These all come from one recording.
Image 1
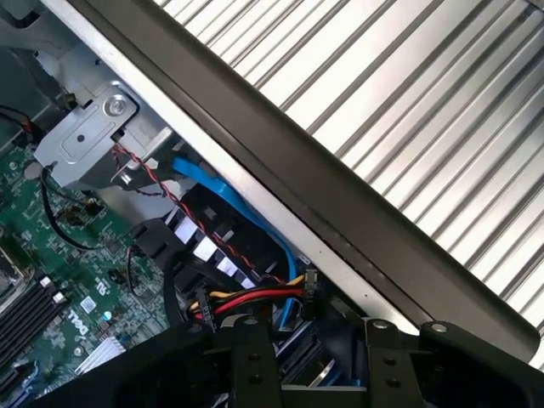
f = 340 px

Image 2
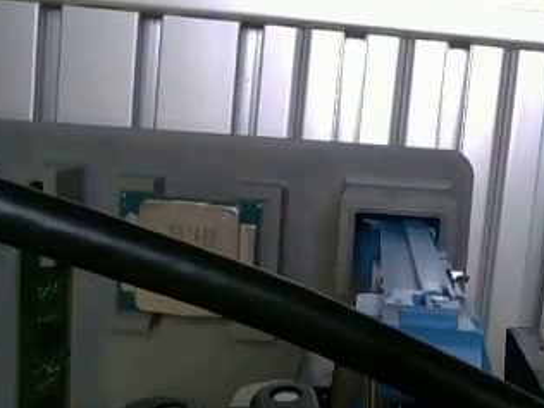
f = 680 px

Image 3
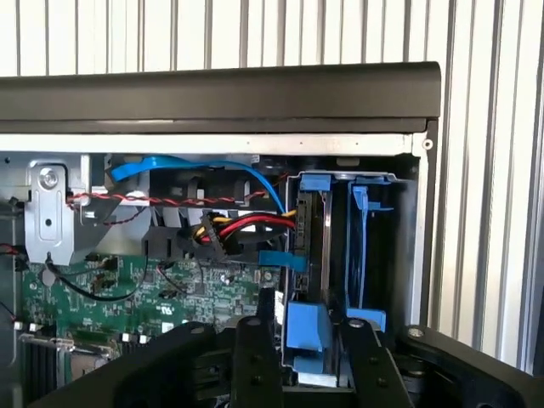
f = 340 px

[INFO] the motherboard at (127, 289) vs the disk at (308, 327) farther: the motherboard
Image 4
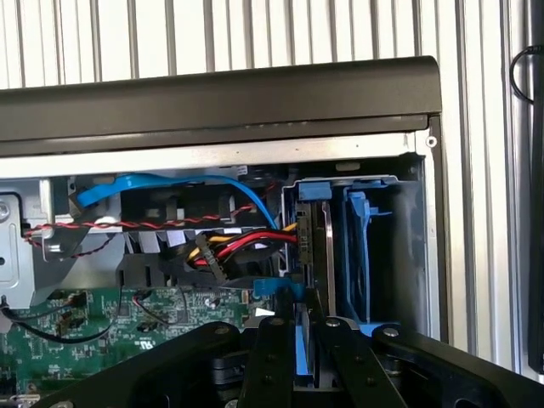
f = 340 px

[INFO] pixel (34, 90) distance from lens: 17.2cm
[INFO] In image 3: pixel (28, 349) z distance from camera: 39.2cm
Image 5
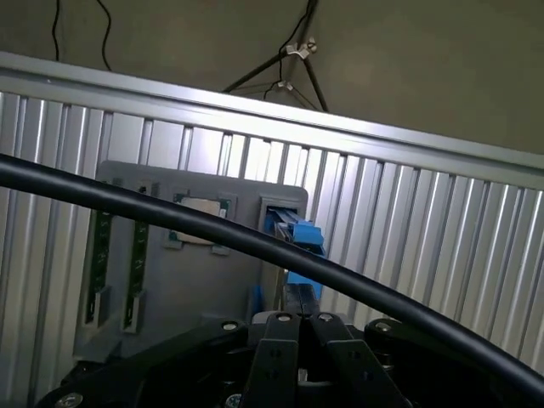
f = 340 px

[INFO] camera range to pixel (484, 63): 124.2cm
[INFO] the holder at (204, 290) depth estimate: 33.7cm
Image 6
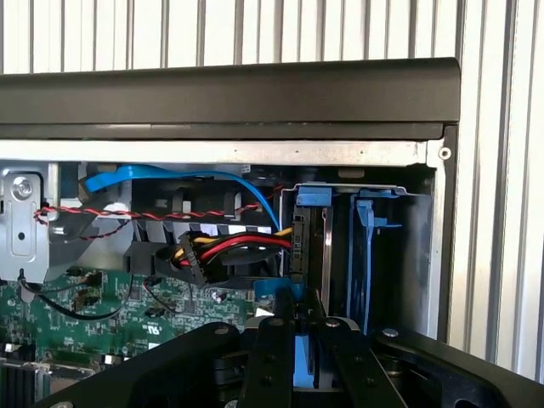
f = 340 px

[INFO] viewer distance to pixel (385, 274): 20.3cm
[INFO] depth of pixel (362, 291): 19.2cm
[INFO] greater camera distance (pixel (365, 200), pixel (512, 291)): pixel (512, 291)
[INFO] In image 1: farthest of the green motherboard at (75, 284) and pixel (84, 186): the green motherboard at (75, 284)
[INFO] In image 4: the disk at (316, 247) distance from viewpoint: 18.0cm
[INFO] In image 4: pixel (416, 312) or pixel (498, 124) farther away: pixel (498, 124)
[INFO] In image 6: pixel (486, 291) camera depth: 30.1cm
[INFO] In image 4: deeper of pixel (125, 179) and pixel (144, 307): pixel (144, 307)
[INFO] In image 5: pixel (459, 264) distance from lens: 36.1cm
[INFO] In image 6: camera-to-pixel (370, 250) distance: 18.3cm
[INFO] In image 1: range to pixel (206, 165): 18.1cm
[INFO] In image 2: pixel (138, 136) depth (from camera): 26.6cm
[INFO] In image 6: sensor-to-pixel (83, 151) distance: 17.1cm
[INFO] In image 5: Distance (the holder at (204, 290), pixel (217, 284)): 1.4cm
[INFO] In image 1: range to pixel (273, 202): 16.6cm
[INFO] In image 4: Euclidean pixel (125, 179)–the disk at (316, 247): 10.7cm
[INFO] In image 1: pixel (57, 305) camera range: 31.6cm
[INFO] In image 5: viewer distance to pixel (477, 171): 35.5cm
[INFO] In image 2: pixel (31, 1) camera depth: 27.3cm
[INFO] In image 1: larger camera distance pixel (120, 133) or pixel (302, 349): pixel (120, 133)
